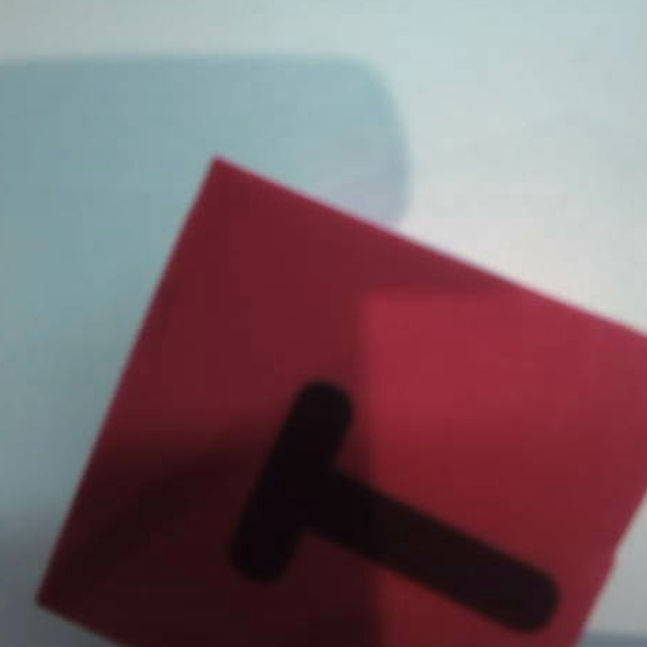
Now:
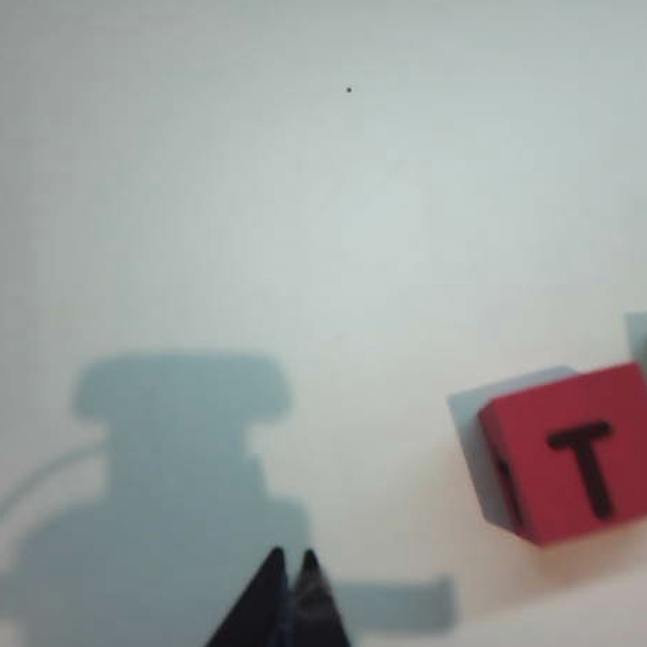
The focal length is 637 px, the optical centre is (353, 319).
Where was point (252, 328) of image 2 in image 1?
out of view
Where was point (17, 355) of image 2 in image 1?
out of view
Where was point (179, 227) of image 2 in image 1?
out of view
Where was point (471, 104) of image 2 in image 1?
out of view
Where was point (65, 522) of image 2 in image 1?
out of view
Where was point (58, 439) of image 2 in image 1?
out of view
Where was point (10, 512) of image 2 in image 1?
out of view
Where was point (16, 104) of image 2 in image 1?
out of view
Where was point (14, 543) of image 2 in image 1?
out of view
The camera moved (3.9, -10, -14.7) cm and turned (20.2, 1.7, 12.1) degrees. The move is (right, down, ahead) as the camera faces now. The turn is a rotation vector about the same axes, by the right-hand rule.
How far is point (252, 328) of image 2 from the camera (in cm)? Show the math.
Same point in image 1: out of view, so can't triangulate
Estimated depth: about 28.4 cm
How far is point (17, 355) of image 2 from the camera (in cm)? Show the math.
Same point in image 1: out of view, so can't triangulate
Estimated depth: about 29.2 cm
